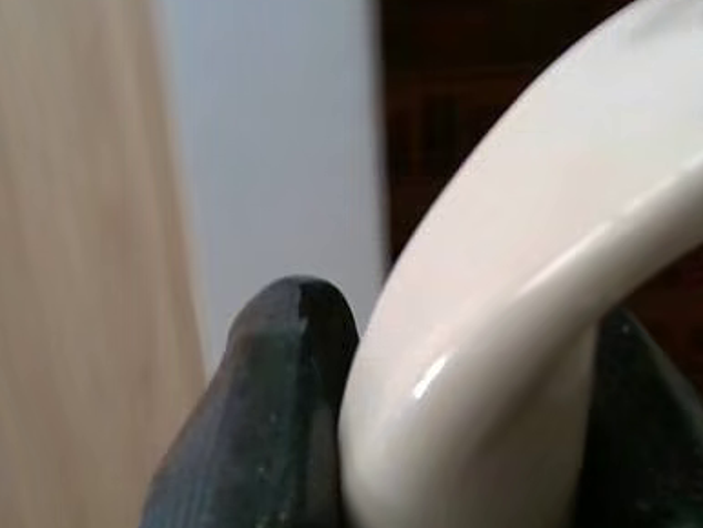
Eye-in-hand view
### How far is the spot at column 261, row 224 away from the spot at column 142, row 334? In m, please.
The distance of the spot at column 261, row 224 from the spot at column 142, row 334 is about 0.52 m.

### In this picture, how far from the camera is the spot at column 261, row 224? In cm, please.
The spot at column 261, row 224 lies at roughly 48 cm from the camera.

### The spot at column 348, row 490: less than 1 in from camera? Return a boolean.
False

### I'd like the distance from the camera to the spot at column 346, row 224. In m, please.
Relative to the camera, the spot at column 346, row 224 sits at a depth of 0.49 m.

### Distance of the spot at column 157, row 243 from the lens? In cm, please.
The distance between the lens and the spot at column 157, row 243 is 91 cm.

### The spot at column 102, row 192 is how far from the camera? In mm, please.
Relative to the camera, the spot at column 102, row 192 sits at a depth of 888 mm.

